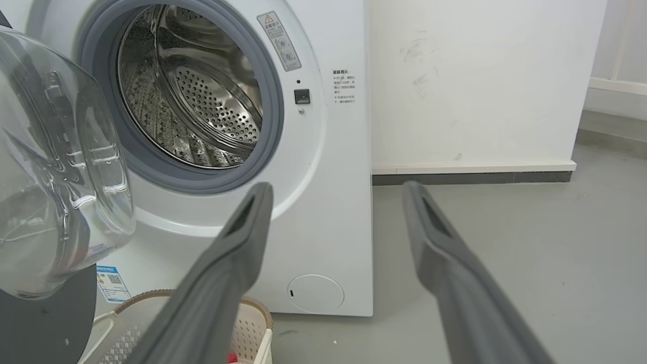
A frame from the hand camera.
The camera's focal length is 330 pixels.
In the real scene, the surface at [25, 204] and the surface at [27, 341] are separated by twelve centimetres, point to point.
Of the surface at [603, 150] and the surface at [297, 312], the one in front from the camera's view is the surface at [297, 312].
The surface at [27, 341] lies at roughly twenty-seven centimetres from the camera.
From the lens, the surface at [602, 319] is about sixty-four centimetres away.
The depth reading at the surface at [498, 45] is ninety-three centimetres.
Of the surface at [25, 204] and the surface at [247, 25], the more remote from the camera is the surface at [247, 25].
